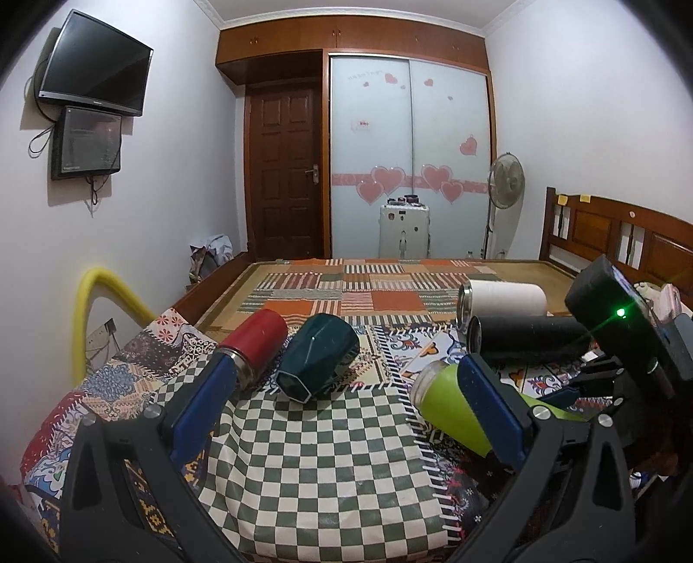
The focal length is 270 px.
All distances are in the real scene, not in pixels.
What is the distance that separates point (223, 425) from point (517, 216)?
2295mm

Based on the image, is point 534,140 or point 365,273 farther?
point 534,140

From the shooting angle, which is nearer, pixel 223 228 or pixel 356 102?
pixel 356 102

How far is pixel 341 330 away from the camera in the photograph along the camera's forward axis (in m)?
0.281

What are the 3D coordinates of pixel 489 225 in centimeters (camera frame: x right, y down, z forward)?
(121.3, -45.2, 201.0)

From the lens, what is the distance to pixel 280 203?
8.948 ft

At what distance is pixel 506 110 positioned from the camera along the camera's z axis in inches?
64.78

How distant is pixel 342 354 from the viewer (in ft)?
0.891

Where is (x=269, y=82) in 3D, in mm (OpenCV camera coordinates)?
(-851, -2157, 2255)

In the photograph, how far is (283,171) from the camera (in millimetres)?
2614

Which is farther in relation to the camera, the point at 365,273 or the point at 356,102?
the point at 356,102

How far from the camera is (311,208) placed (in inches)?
108.23

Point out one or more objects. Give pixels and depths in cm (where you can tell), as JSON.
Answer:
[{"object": "yellow tube", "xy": [80, 311]}, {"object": "green checkered cloth", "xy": [321, 454], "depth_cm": 19.2}, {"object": "wooden headboard", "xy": [614, 234]}, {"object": "dark green faceted cup", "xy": [318, 362], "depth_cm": 24.8}, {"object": "red cup", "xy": [254, 342], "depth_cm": 28.0}]

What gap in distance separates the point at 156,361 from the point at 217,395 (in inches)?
19.88

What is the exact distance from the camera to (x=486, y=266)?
136.5 cm

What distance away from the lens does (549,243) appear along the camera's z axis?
1.417 metres

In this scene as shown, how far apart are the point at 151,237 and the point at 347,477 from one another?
1619 mm

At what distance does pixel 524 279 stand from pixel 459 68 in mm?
2022
